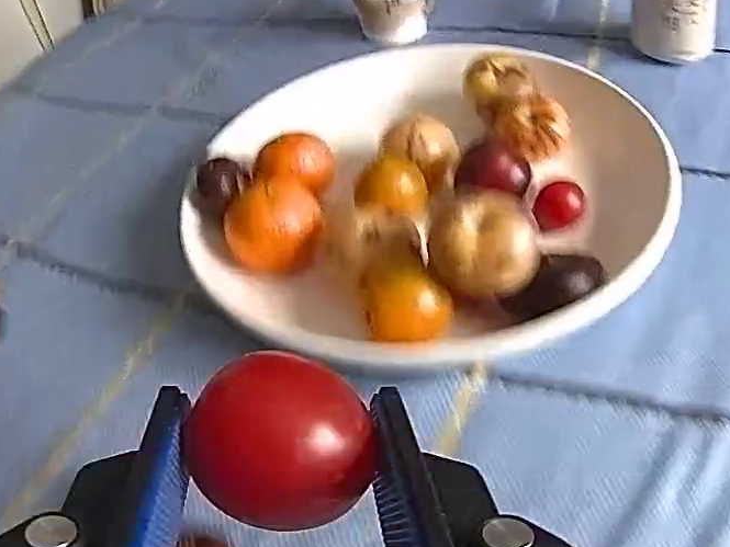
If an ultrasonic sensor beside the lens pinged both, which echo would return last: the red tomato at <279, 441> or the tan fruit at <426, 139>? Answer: the tan fruit
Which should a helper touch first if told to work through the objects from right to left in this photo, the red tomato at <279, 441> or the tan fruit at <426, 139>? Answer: the tan fruit
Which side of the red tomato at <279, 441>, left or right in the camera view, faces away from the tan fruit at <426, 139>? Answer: left
